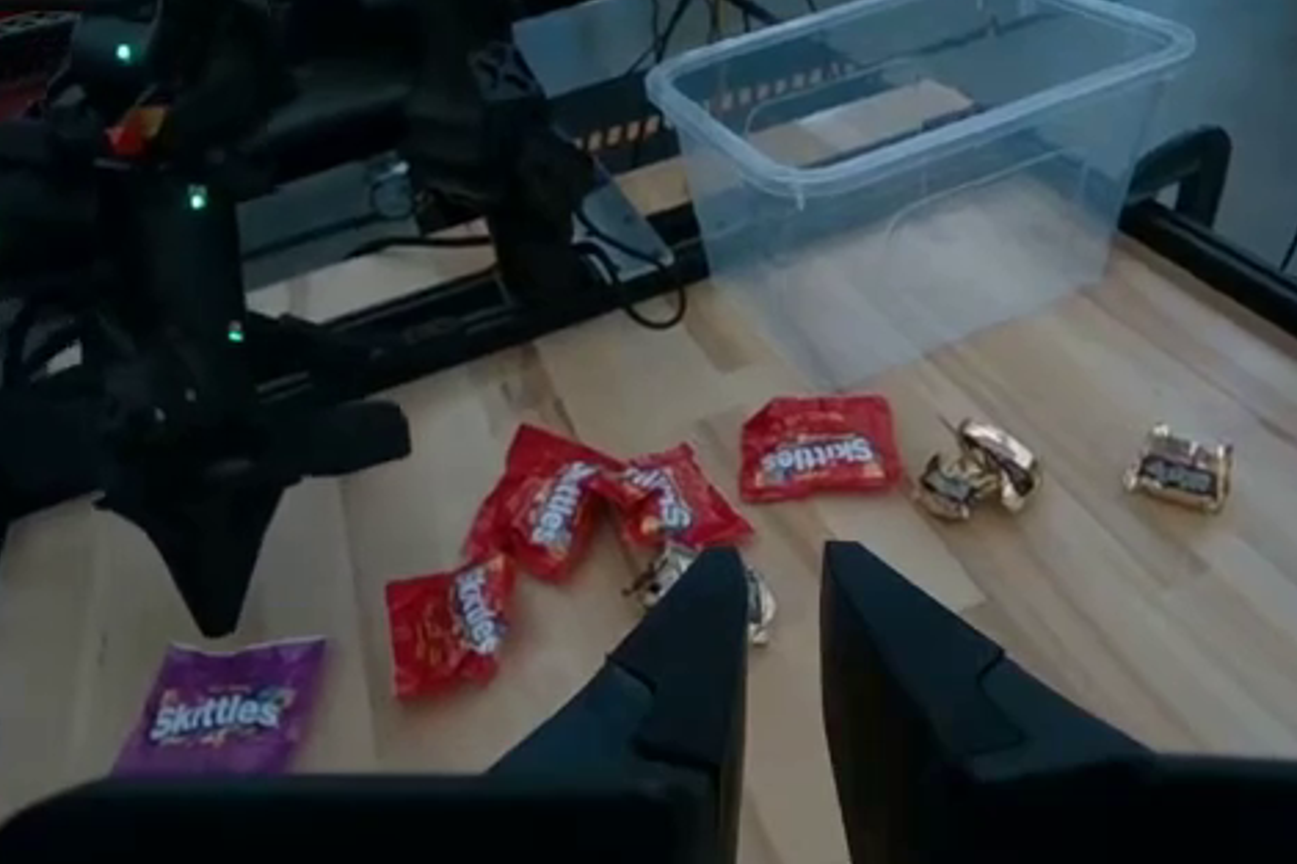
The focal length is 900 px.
The span of the red packet at x=820, y=445 from edge to edge is 8.0 cm.
Between the red packet at x=820, y=445 and the purple packet at x=227, y=708, the one more in the foreground is the purple packet.
